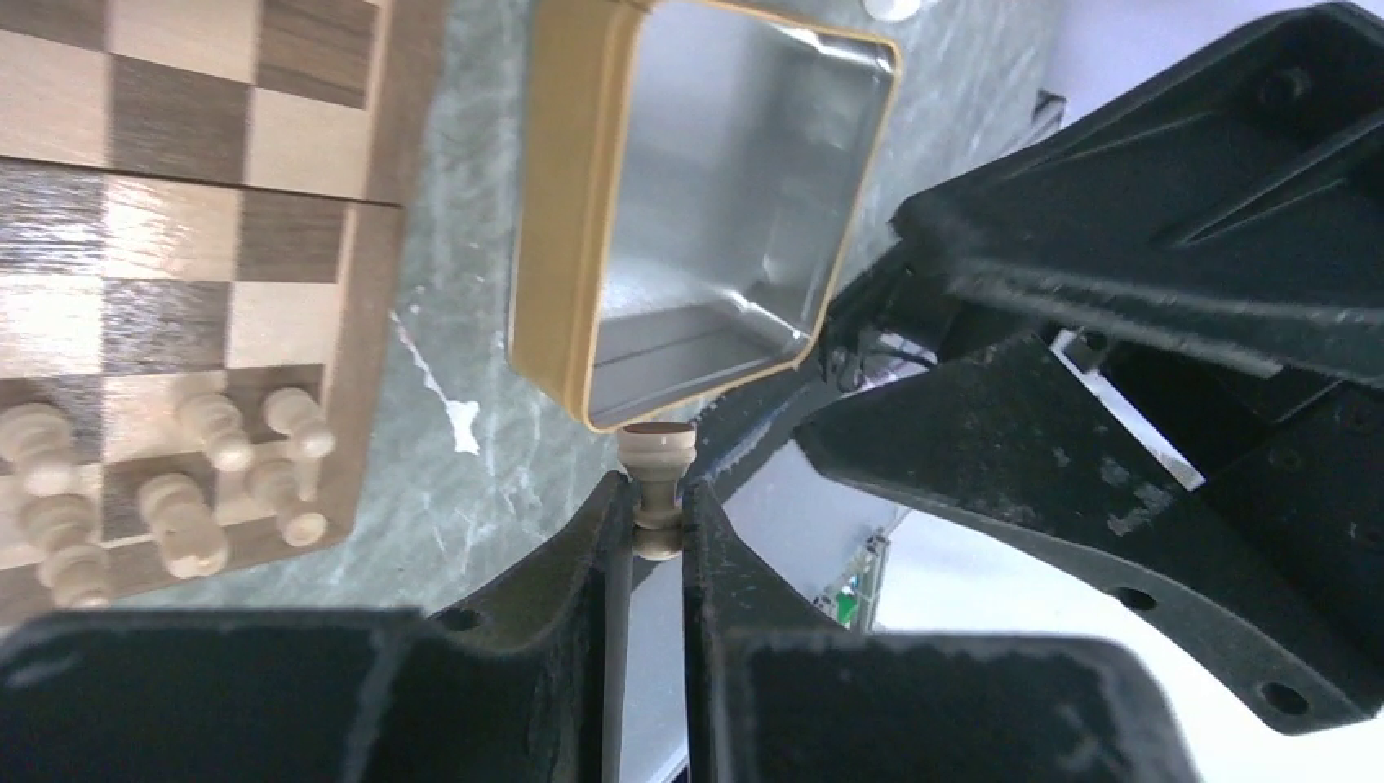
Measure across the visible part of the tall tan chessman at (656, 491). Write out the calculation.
Actual span ≈ 2.7 cm
Endpoints: (656, 423), (656, 560)
Span in the image = 560 − 423 = 137 px
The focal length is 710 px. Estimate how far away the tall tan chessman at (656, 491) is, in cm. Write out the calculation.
Distance = focal length × actual span ÷ span in the image = 710 × 2.7 ÷ 137 = 14.0 cm
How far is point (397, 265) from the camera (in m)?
0.24
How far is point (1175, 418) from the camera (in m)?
0.17
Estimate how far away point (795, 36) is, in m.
0.36
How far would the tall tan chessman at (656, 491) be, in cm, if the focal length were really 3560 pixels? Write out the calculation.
Distance = focal length × actual span ÷ span in the image = 3560 × 2.7 ÷ 137 = 70.2 cm
